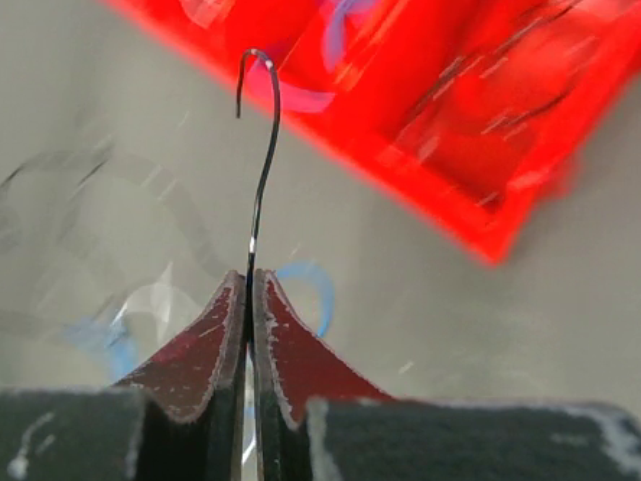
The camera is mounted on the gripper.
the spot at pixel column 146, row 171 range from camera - 19.3 in
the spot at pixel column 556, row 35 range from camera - 13.5 in
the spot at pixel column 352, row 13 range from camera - 16.0 in
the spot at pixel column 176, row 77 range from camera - 19.4 in
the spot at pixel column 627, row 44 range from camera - 10.1 in
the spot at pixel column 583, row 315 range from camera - 12.5 in
